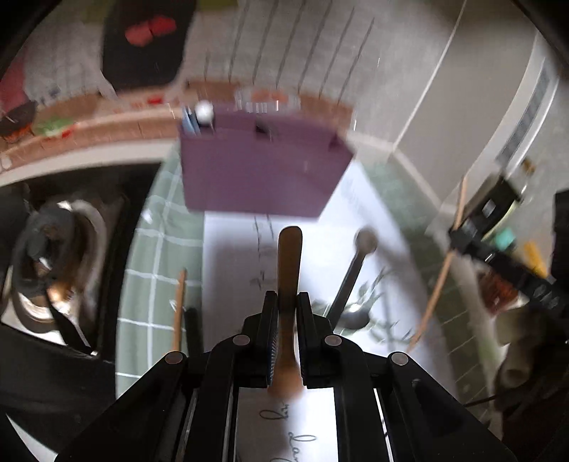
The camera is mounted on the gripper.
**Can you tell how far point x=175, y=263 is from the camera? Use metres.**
0.201 m

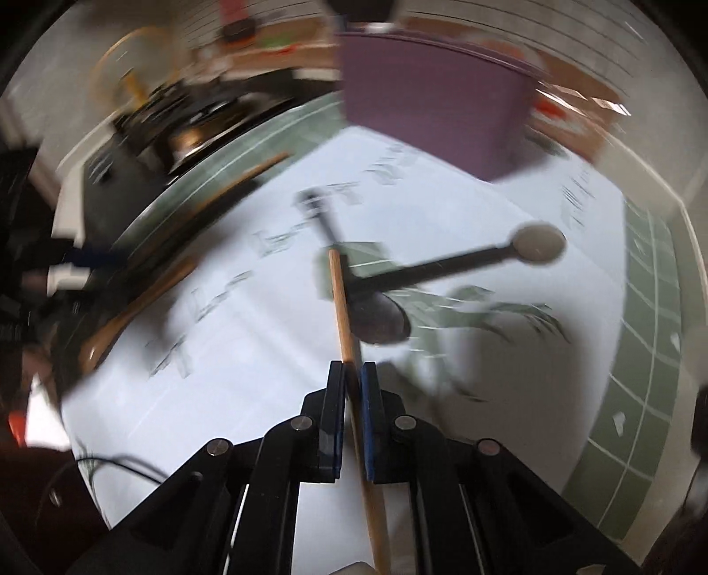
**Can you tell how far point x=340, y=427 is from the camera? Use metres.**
0.080 m

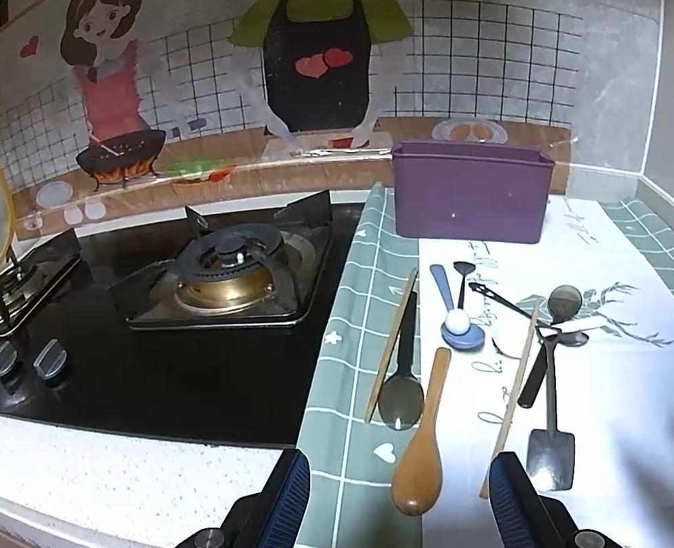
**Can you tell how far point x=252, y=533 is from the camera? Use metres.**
0.073 m

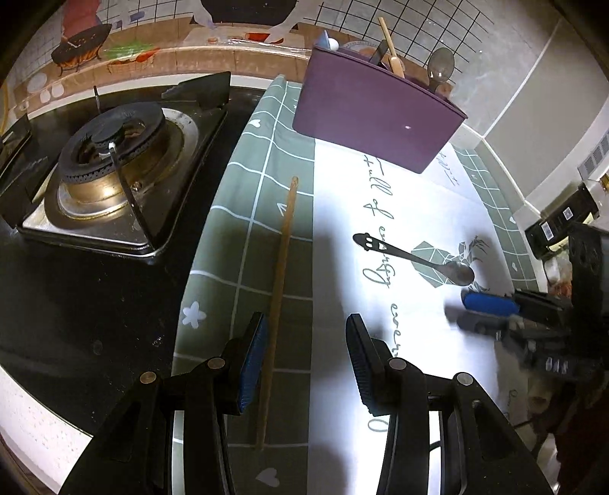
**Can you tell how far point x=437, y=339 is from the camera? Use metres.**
0.163 m

